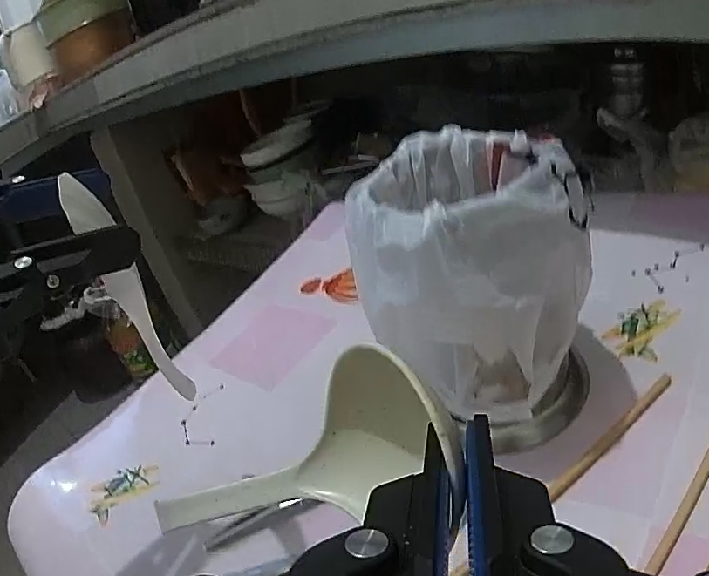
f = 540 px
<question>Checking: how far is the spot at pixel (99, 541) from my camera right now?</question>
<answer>~34.0 centimetres</answer>
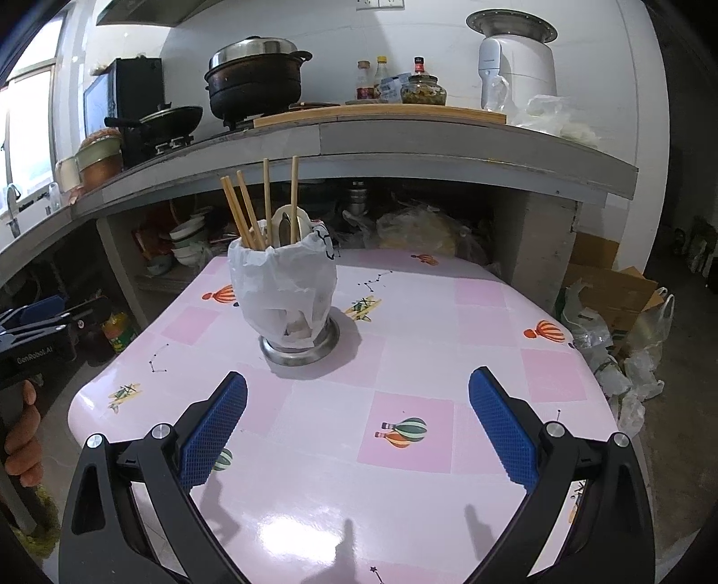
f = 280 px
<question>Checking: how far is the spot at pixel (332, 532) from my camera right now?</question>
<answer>~18.0 centimetres</answer>
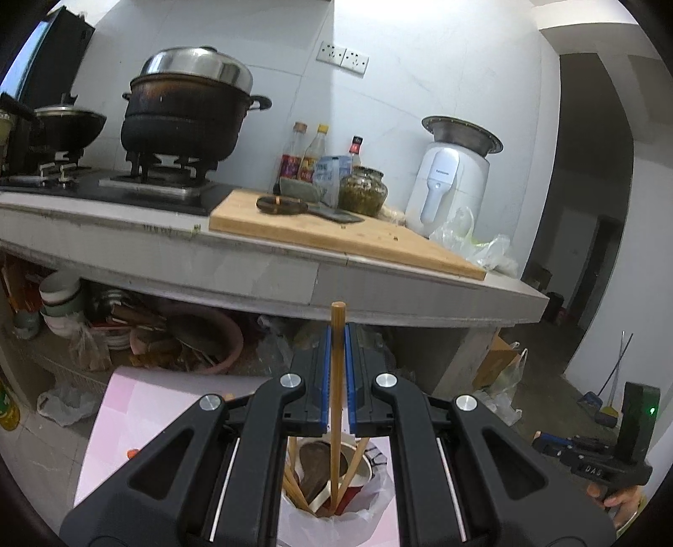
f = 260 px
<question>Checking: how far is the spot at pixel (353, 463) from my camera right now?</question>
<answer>~17.8 centimetres</answer>
